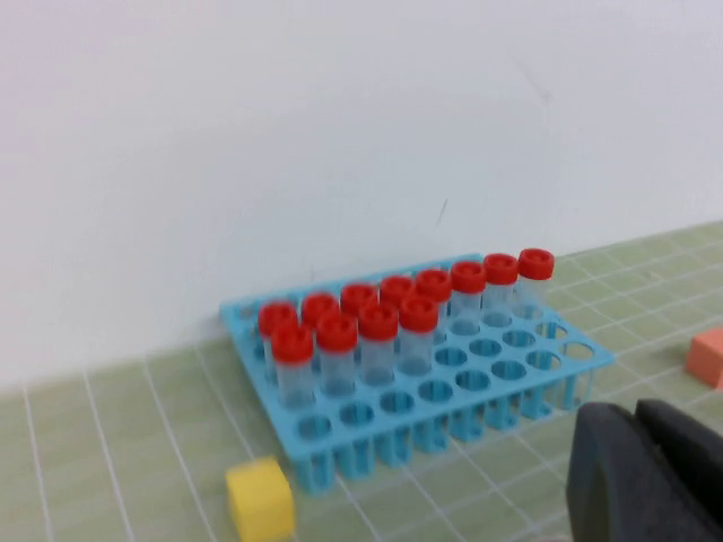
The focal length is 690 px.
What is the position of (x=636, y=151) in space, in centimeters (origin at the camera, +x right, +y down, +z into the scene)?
(32.8, -15.3, 83.5)

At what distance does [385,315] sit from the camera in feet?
1.762

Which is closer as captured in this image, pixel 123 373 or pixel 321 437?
pixel 321 437

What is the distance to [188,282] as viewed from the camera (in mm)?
669

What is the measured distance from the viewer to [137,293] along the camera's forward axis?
25.68 inches

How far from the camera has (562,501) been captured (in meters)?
0.515

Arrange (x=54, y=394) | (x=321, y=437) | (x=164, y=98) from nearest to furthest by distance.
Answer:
(x=321, y=437) → (x=164, y=98) → (x=54, y=394)

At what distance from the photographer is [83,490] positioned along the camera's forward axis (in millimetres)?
536

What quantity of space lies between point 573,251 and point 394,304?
1.301 ft

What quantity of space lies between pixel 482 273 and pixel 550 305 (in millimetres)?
223

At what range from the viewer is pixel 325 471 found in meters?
0.521

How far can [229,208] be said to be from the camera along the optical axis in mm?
648

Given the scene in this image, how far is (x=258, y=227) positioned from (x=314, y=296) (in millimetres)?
138

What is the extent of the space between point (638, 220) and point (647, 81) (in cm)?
18.8

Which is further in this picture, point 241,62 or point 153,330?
point 153,330

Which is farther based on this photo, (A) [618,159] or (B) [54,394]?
(A) [618,159]

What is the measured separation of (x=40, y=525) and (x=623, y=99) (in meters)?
0.711

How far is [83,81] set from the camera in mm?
544

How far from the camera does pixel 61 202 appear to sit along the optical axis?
0.583 meters

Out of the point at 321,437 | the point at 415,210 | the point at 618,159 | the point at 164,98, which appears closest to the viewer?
the point at 321,437

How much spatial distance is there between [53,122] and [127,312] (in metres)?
0.191

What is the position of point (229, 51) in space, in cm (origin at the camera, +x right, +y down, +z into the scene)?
(-11.2, -19.0, 57.7)

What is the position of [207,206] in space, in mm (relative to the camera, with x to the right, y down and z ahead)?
(-145, -67, 637)
